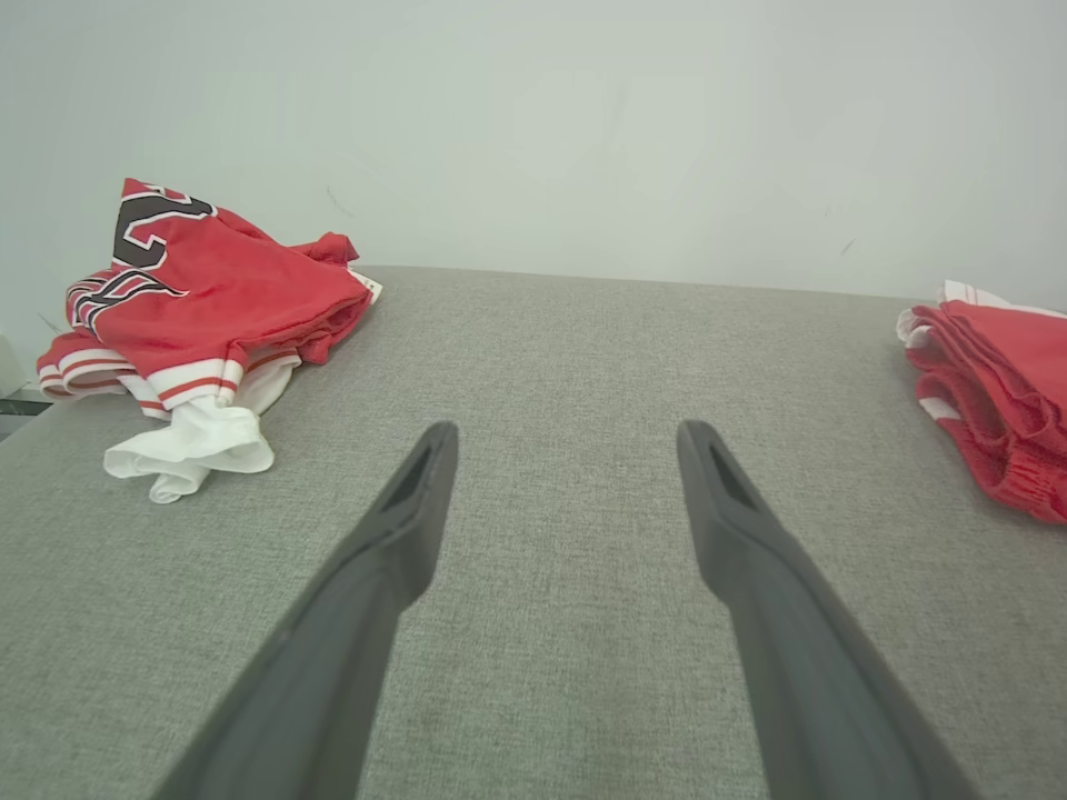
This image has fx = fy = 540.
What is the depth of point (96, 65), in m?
0.549
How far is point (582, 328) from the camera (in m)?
0.365
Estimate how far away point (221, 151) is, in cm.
59.2
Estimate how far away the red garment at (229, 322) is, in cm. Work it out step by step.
Actual size ≈ 14.5 cm
Opposite edges: (79, 282), (327, 349)
Apparent size = √((327 − 79)² + (349 − 282)²) = 257 px
Depth = focal length × actual size ÷ apparent size = 540 × 14.5 ÷ 257 = 30.5 cm
